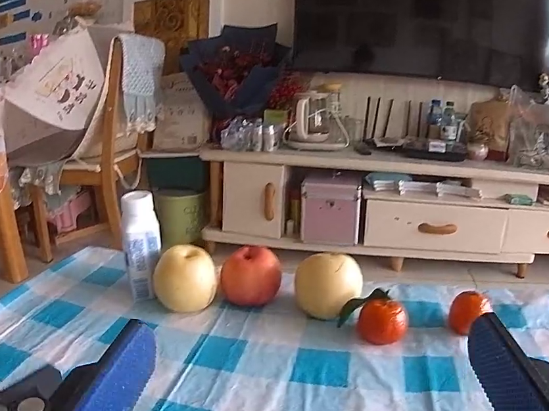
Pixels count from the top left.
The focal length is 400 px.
Q: Measuring x from the photo's centre, increasing to the left, is the orange fruit at pixel (468, 306)'s horizontal error negative or positive?
A) positive
B) negative
A: B)
Q: Looking from the bottom of the picture upward, is the red apple seen earlier than the white bottle at pixel (136, 205)?
A) no
B) yes
A: B)
Q: If someone at the camera is told to take the rightmost of the two, which do they pick, the orange fruit at pixel (468, 306) or the red apple?
A) the red apple
B) the orange fruit
A: B)
Q: If the red apple were in the middle of the frame, which direction, left or right, would the camera turn to put the white bottle at pixel (136, 205) there instead?
A) left
B) right
A: A)
Q: After exchanging the two side halves of this picture, would the right half contain the white bottle at pixel (136, 205)?
A) yes
B) no
A: A)
Q: If the items were numbered upward starting from the bottom of the picture, which of the orange fruit at pixel (468, 306) or the white bottle at pixel (136, 205) gets the larger number?
A) the orange fruit
B) the white bottle
A: B)
